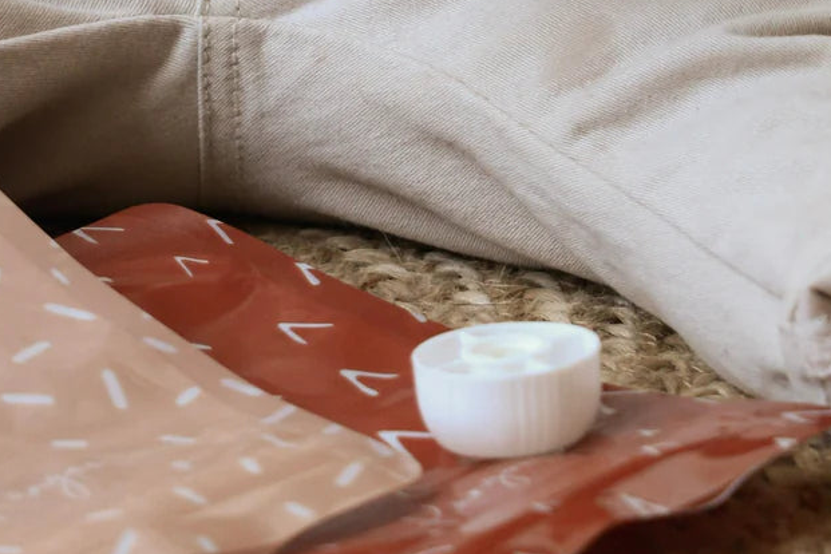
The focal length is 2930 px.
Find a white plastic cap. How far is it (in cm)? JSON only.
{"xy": [509, 387], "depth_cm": 76.7}
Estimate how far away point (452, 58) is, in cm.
95.5
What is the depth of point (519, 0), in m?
0.959
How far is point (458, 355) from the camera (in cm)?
79.6
